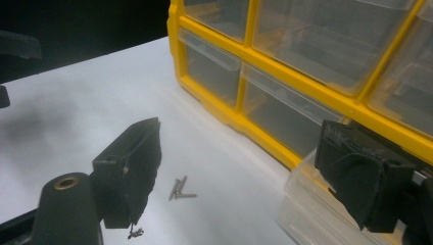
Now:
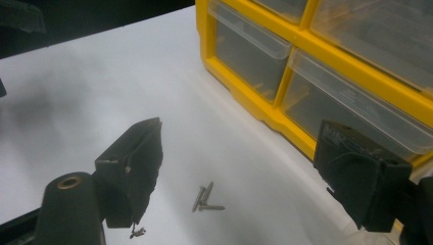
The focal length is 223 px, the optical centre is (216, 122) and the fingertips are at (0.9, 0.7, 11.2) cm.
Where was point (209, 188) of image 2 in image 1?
[183, 180]
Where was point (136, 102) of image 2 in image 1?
[119, 116]
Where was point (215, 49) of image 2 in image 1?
[187, 69]
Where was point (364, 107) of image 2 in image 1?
[297, 103]
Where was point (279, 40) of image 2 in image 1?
[231, 56]
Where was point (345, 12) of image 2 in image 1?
[279, 34]
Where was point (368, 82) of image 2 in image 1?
[295, 82]
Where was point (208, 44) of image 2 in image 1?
[181, 65]
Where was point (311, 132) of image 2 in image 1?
[270, 130]
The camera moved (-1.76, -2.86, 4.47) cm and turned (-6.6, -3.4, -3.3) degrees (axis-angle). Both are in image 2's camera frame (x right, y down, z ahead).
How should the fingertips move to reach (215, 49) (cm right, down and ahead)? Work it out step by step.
Same point in image 1: (187, 69)
Lens distortion: small, but the shift is too small to rely on once the turn is undone
Depth by eye ≈ 30.1 cm
Right of the camera = (x − centre x) × depth ÷ focal length = (215 − 216) × 30.1 ÷ 223 = -0.1 cm
Down from the camera = (y − centre y) × depth ÷ focal length = (49 − 122) × 30.1 ÷ 223 = -9.9 cm
Offset = (right, down, depth) − fingertips = (-0.1, -9.9, 30.1) − (0.9, 0.7, 11.2) = (-1.0, -10.6, 18.9) cm
Would the fingertips close on that exact spot? no
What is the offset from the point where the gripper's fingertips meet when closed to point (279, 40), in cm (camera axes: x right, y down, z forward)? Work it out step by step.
Same point in image 1: (231, 56)
Lens distortion: small
Corrected for the turn = (231, 56) rotated by (6.6, 3.4, 3.3) degrees = (250, 28)
Disparity in x = 250 − 279 = -29 px
Pixels from centre = 250 − 216 = 34 px
Depth = (focal length × move right − pixels from centre × move ahead) ÷ disparity = (223 × (-1.76) − 34 × 4.47) ÷ (-29) = (-392.48 − 151.98) ÷ (-29) = -544.46 ÷ (-29) = 18.8 cm
Right of the camera = (x − centre x) × depth ÷ focal length = (279 − 216) × 18.8 ÷ 223 = 5.3 cm
Down from the camera = (y − centre y) × depth ÷ focal length = (40 − 122) × 18.8 ÷ 223 = -6.9 cm
Offset = (right, down, depth) − fingertips = (5.3, -6.9, 18.8) − (0.9, 0.7, 11.2) = (4.4, -7.6, 7.6) cm
Would the fingertips close on that exact spot? no
